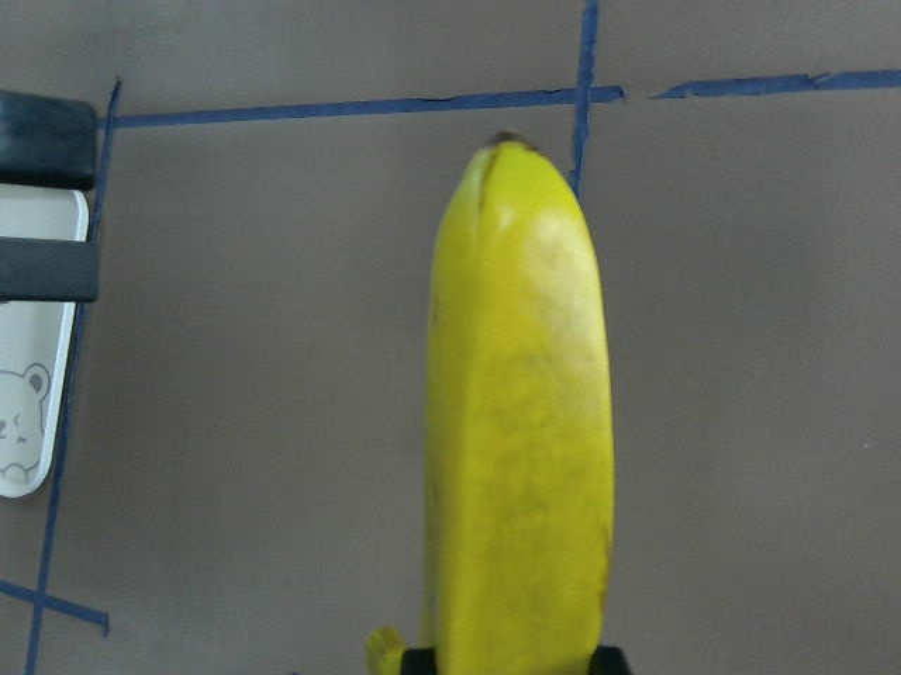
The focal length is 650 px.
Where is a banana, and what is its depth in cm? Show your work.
Position in the image: (517, 407)
Endpoints: (427, 403), (610, 407)
Apparent size = √((610 − 427)² + (407 − 403)²) = 183 px
True size ≈ 3.4 cm
Distance from the camera = focal length × true size ÷ apparent size = 650 × 3.4 ÷ 183 = 12.1 cm
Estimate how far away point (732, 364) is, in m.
0.360
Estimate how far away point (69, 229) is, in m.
0.549
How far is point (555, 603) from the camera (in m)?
0.116
